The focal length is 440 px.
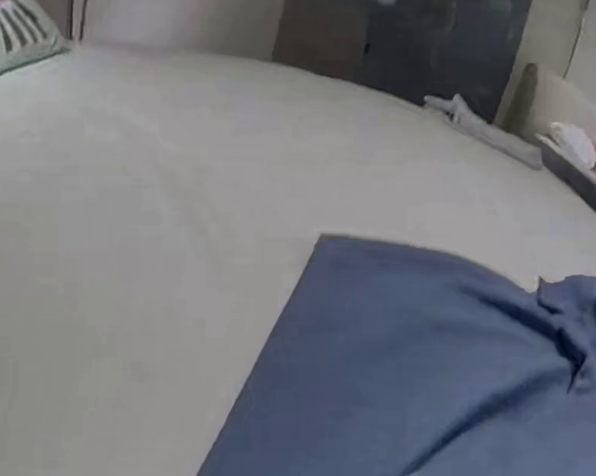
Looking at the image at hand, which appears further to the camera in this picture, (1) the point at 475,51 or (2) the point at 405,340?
(1) the point at 475,51

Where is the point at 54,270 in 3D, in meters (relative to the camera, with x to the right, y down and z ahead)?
(-0.154, 0.016, 0.249)

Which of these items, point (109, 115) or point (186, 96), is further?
point (186, 96)

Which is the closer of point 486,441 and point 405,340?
point 486,441

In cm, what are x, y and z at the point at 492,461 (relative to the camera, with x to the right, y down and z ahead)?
(12.2, 11.7, 22.3)

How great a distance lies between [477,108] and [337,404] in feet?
10.61

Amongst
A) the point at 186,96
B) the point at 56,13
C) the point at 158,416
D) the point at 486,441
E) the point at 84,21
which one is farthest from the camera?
the point at 84,21

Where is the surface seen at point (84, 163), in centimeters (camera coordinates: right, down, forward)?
(-20.2, -8.2, 39.6)

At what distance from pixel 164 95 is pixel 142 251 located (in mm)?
468

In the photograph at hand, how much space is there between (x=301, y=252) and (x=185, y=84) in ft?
1.84

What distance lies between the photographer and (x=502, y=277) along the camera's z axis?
428 millimetres

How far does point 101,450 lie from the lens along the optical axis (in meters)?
0.16

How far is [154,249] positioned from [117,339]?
0.306 feet

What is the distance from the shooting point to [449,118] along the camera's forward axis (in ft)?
3.93

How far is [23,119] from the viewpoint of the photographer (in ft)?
1.59

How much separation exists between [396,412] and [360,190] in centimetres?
31.3

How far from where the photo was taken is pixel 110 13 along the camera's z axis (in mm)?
2324

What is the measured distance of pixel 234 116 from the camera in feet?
2.09

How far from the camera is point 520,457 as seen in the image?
23.2cm

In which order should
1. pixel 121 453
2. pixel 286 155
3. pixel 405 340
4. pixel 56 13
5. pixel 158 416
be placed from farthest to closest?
pixel 56 13 → pixel 286 155 → pixel 405 340 → pixel 158 416 → pixel 121 453

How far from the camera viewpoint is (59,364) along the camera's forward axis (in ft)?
0.62

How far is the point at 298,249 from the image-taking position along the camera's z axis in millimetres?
349

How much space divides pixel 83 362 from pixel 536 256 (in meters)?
0.56
